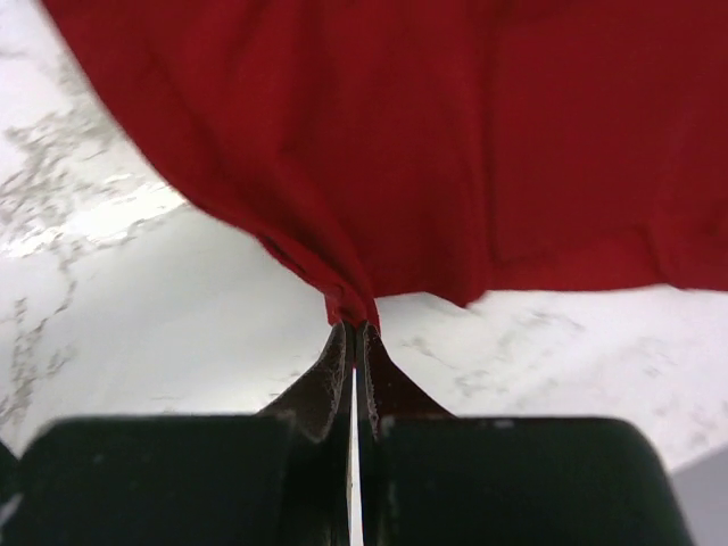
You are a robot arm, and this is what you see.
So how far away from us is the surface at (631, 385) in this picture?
11.5 in or so.

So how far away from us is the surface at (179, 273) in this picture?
7.7 in or so.

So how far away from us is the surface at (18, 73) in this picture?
6.2 in or so.

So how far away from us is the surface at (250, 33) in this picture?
6.5 in or so.

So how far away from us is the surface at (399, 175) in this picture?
7.9 in or so.

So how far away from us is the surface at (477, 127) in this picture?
8.0 in or so.

